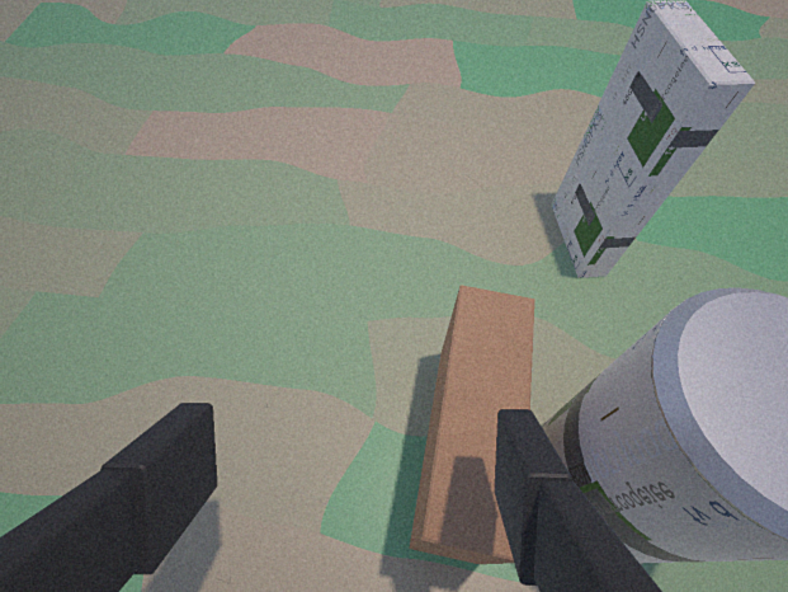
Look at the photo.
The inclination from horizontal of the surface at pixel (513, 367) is 0 deg.
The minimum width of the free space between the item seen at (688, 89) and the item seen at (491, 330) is 7.9 cm.
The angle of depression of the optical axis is 59 deg.
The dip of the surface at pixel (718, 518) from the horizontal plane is 90 deg.
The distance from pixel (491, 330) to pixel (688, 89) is 12.0 cm.
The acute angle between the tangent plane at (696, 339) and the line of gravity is 90 deg.
